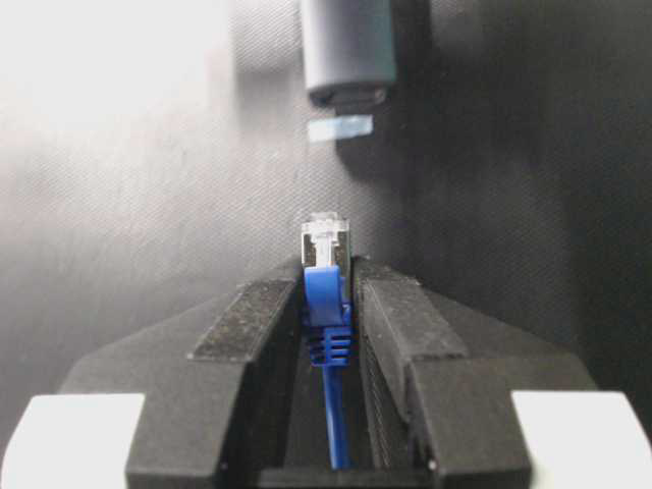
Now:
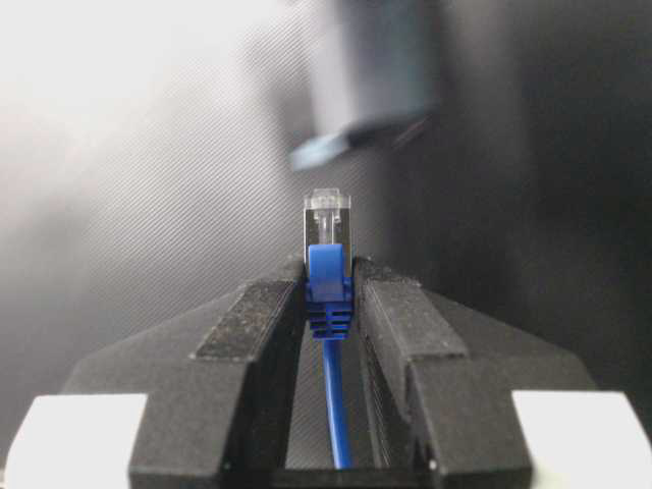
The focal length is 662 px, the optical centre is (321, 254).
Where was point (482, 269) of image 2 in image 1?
[536, 237]
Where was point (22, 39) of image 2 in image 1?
out of view
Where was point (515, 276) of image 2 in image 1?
[574, 249]
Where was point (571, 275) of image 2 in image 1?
[638, 255]
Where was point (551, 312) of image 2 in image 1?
[611, 294]
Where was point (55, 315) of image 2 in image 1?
[25, 234]
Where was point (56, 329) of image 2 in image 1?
[24, 251]
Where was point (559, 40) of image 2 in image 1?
out of view
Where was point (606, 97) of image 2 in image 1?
out of view
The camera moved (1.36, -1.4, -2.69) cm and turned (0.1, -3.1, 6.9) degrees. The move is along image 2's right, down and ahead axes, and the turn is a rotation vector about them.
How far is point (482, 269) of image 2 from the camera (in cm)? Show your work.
In image 1: (536, 237)
Lens distortion: small
Corrected for the turn = (536, 237) rotated by (-0.1, 3.1, -6.9) degrees = (573, 209)
Parallax in x = 573 - 482 = 91 px
Pixels from centre = 573 - 321 = 252 px
Depth = (focal length × move right - pixels from centre × move ahead) / parallax = (662 × 1.36 - 252 × (-2.69)) / 91 = (900.32 - (-677.88)) / 91 = 1578.2 / 91 = 17.3 cm
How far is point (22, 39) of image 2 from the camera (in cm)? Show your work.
In image 1: out of view, so can't triangulate
Estimated depth ≈ 20.8 cm
